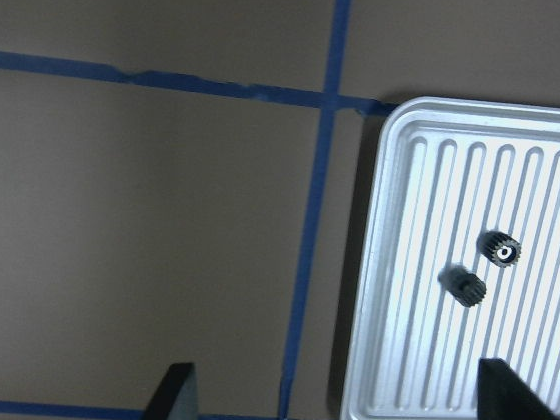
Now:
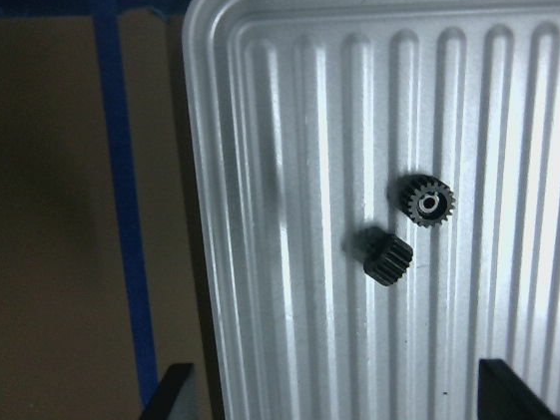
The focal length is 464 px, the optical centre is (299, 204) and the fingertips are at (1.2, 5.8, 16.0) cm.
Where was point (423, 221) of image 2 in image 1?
[499, 264]
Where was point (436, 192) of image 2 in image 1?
[511, 246]
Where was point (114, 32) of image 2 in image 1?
[331, 120]
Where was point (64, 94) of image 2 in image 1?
[290, 153]
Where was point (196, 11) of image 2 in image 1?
[393, 116]
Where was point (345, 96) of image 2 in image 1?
[464, 177]
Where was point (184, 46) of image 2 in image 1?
[380, 138]
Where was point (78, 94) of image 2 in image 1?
[299, 154]
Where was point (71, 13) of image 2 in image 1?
[308, 105]
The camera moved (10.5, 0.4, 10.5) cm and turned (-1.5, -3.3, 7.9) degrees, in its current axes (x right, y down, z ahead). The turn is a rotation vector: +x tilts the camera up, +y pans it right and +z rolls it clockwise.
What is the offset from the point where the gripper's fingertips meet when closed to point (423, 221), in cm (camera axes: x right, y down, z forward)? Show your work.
Same point in image 1: (499, 264)
Lens distortion: small
Without the rotation = (499, 264) rotated by (1.5, 3.3, -7.9) degrees = (537, 223)
Disparity in x = 537 − 423 = 114 px
Pixels from centre = 537 − 299 = 238 px
Depth = (focal length × move right − pixels from centre × move ahead) ÷ disparity = (464 × 10.5 − 238 × 10.5) ÷ 114 = (4872 − 2499) ÷ 114 = 2373 ÷ 114 = 20.8 cm
Right of the camera = (x − centre x) × depth ÷ focal length = (423 − 299) × 20.8 ÷ 464 = 5.6 cm
Down from the camera = (y − centre y) × depth ÷ focal length = (221 − 204) × 20.8 ÷ 464 = 0.8 cm
From the fingertips = (right, down, depth) − fingertips = (5.6, 0.8, 20.8) − (1.2, 5.8, 16.0) = (4.4, -5.0, 4.8) cm
Is that point where the fingertips would close? no
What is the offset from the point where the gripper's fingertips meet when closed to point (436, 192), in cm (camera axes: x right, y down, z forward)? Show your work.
Same point in image 1: (511, 246)
Lens distortion: small
Without the rotation = (511, 246) rotated by (1.5, 3.3, -7.9) degrees = (547, 203)
Disparity in x = 547 − 436 = 111 px
Pixels from centre = 547 − 299 = 248 px
Depth = (focal length × move right − pixels from centre × move ahead) ÷ disparity = (464 × 10.5 − 248 × 10.5) ÷ 111 = (4872 − 2604) ÷ 111 = 2268 ÷ 111 = 20.4 cm
Right of the camera = (x − centre x) × depth ÷ focal length = (436 − 299) × 20.4 ÷ 464 = 6.0 cm
Down from the camera = (y − centre y) × depth ÷ focal length = (192 − 204) × 20.4 ÷ 464 = -0.5 cm
From the fingertips = (right, down, depth) − fingertips = (6.0, -0.5, 20.4) − (1.2, 5.8, 16.0) = (4.8, -6.3, 4.4) cm
Is that point where the fingertips would close? no
